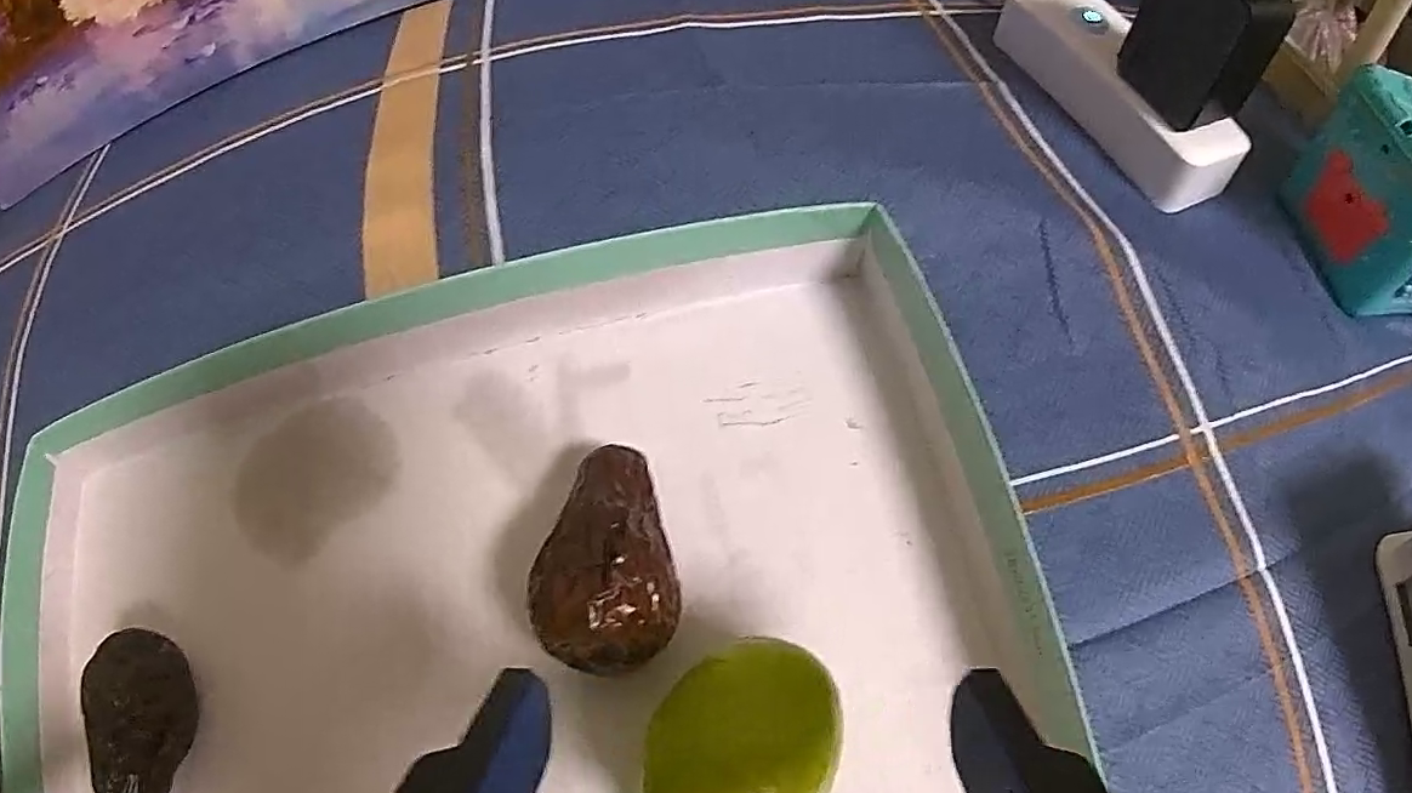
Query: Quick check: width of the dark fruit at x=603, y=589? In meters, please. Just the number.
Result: 0.031
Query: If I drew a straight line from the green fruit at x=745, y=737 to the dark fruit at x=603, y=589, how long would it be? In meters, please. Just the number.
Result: 0.042
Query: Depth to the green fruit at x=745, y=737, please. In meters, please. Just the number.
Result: 0.135
